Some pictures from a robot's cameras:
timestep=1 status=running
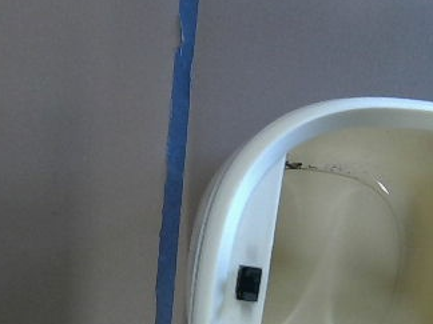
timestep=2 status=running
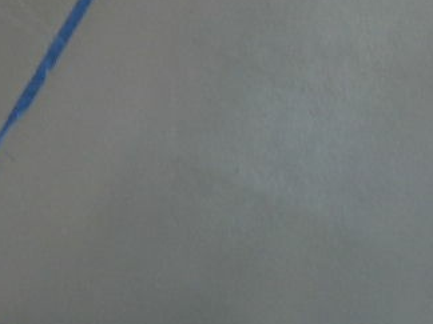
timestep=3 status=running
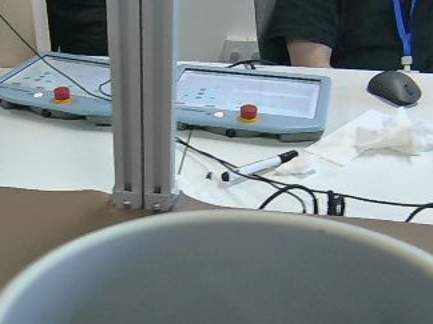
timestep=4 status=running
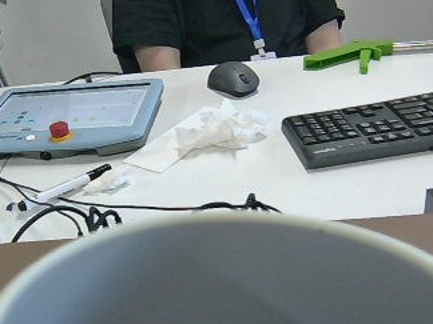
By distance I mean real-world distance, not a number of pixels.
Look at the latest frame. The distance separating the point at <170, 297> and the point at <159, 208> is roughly 63.5 cm.
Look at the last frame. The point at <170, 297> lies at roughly 13.8 cm from the camera.
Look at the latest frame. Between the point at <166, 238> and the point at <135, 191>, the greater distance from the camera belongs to the point at <135, 191>.
